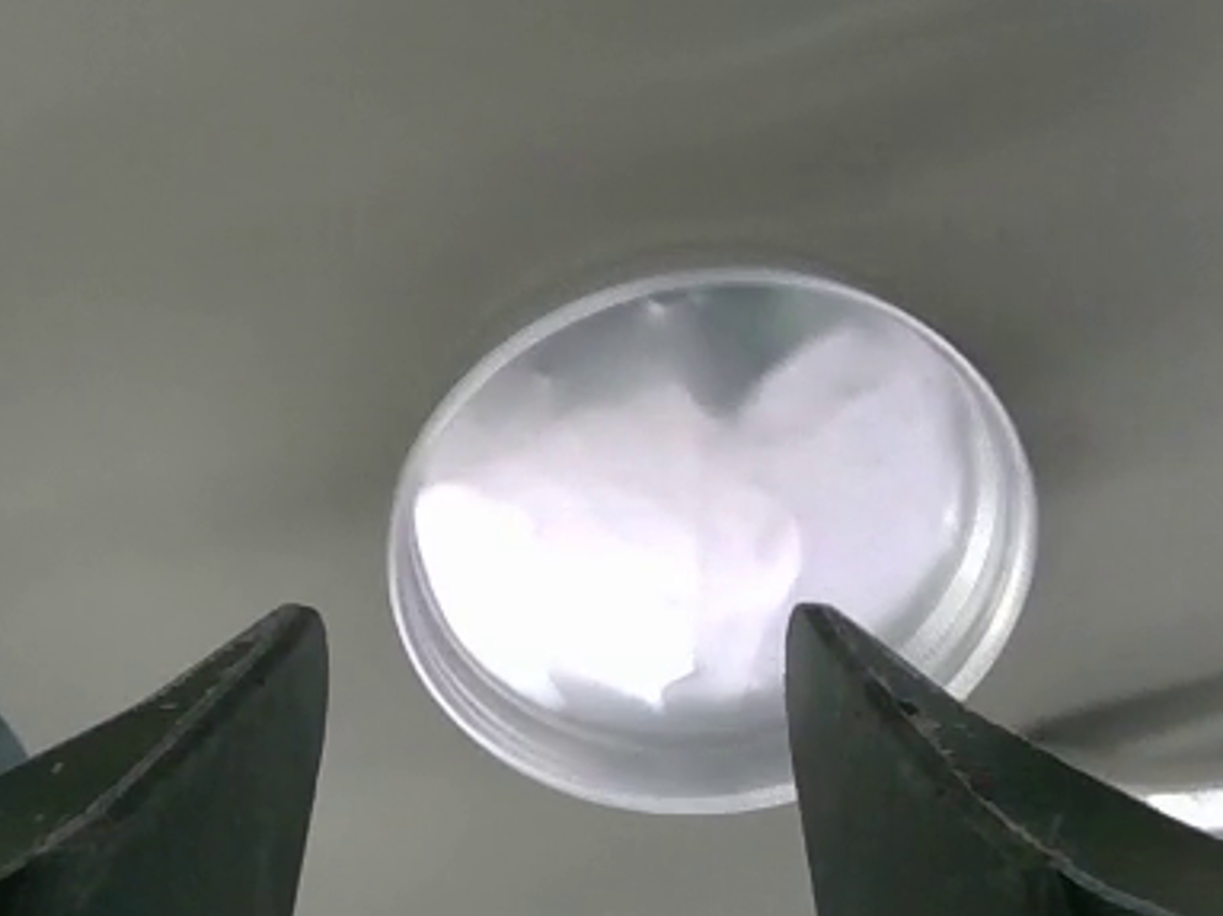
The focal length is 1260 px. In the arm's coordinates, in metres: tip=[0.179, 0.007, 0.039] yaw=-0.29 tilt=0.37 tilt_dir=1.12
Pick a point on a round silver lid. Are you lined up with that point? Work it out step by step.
Round silver lid: at (694, 454)
Spot straight below the gripper: (542, 505)
Gap right in the picture ≈ 0.021 m
Gap up in the picture ≈ 0.008 m
Picture right, in the arm's axes = (cos(yaw), sin(yaw)) = (cos(-0.29), sin(-0.29)) = (0.958, -0.286)
Picture up, in the arm's axes = (-sin(yaw), cos(yaw)) = (0.286, 0.958)
Move = gap right · picture right + gap up · picture up = 0.021 · (0.958, -0.286) + 0.008 · (0.286, 0.958) = (0.022, 0.002) m
New position = tip + move = (0.179, 0.007) + (0.022, 0.002) = (0.201, 0.009) m
Distance to move = √(0.022² + 0.002²) = 0.022 m
Lined up (within 0.02 m)? 0.022 ≥ 0.02, so no
